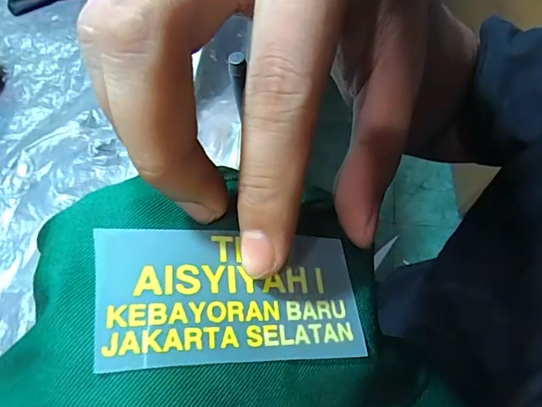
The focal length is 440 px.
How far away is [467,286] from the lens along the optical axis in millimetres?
286

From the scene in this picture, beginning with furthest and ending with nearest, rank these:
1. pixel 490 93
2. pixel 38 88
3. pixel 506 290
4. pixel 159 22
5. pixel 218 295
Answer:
pixel 38 88, pixel 490 93, pixel 506 290, pixel 218 295, pixel 159 22

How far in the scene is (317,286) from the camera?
126mm

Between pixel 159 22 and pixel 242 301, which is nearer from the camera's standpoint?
pixel 159 22

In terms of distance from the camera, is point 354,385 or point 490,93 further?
point 490,93

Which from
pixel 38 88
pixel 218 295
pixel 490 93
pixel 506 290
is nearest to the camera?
pixel 218 295

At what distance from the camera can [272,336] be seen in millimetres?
113

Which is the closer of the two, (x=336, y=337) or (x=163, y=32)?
(x=163, y=32)

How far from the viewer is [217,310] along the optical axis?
111 mm

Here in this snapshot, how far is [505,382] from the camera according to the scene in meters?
0.222

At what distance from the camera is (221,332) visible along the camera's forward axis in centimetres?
10.9

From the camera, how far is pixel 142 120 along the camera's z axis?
0.097 m

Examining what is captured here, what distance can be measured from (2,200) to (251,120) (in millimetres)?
256

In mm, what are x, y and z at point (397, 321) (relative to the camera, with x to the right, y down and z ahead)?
(108, 101, 365)

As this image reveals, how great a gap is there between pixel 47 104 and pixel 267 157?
29.9cm

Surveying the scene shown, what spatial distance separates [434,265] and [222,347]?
0.277m

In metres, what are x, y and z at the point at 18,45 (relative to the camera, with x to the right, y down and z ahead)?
(-0.209, -0.131, 0.379)

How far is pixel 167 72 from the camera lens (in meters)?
0.094

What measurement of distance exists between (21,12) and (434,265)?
41.6 cm

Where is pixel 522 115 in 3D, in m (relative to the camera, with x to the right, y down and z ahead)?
(0.163, -0.057, 0.278)

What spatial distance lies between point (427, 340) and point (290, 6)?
10.92 inches

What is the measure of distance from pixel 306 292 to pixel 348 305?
1.4 centimetres

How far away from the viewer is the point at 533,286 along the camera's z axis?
0.229 metres
